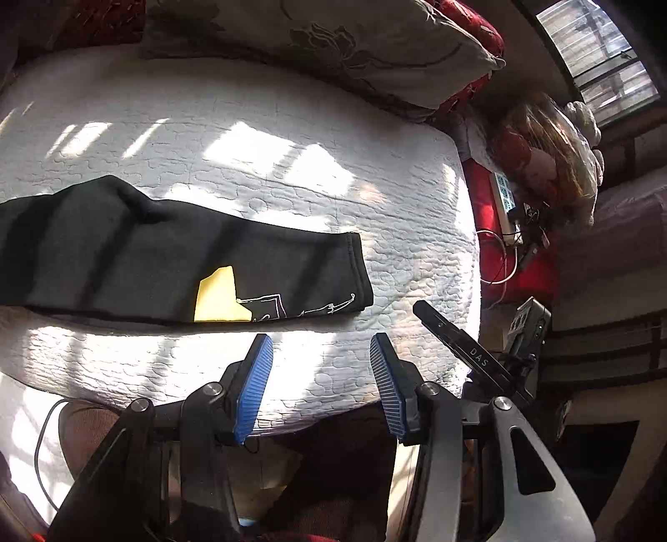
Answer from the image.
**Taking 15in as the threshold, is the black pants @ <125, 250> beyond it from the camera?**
No

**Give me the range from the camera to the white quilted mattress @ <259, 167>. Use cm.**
30.4cm

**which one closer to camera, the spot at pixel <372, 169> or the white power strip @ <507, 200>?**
The spot at pixel <372, 169>

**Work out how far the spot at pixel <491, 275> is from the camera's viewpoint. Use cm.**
57.1cm

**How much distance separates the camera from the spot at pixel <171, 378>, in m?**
0.232m

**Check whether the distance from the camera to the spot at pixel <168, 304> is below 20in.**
Yes

